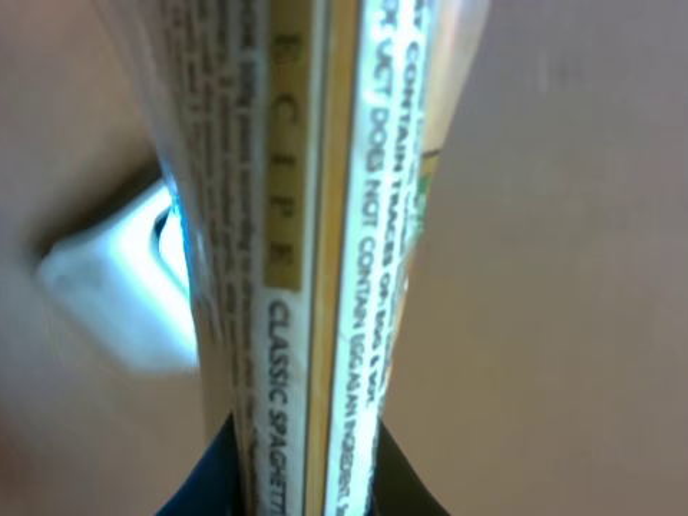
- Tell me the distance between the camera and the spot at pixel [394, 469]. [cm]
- Approximately 6.6 cm.
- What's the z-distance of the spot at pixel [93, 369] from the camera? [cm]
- The camera is 24.7 cm from the spot at pixel [93, 369].
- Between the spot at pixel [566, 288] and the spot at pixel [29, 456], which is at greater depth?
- The farther one is the spot at pixel [566, 288].
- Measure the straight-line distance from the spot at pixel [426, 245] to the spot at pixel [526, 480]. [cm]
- About 29.6 cm, straight-line.
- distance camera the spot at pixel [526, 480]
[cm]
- Approximately 48.3 cm.
